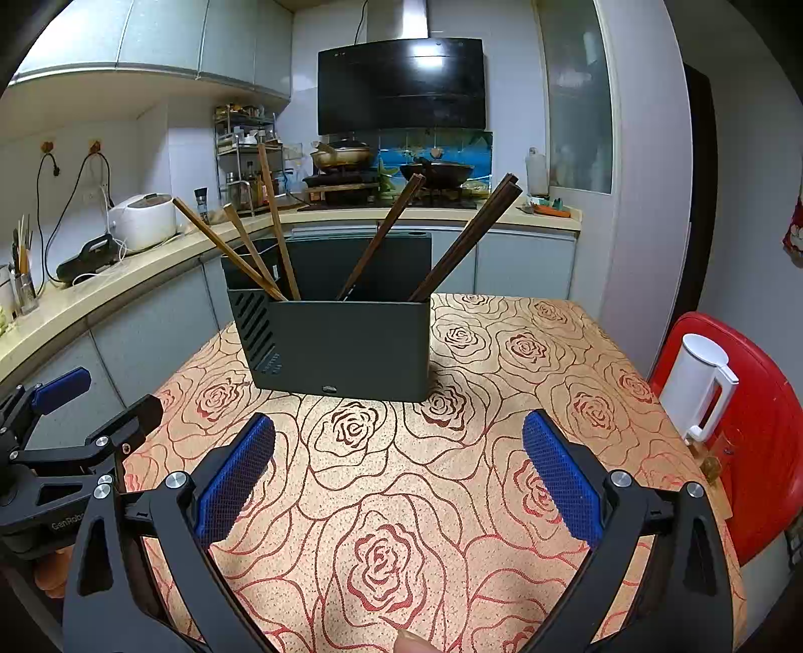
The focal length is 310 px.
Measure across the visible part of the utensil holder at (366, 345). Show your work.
True size ~ 17.0 cm
Opposite edges: (326, 236), (326, 395)
Apparent size = 395 - 236 = 159 px
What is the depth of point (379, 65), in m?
1.103
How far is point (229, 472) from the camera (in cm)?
7.5
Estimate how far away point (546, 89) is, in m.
1.079
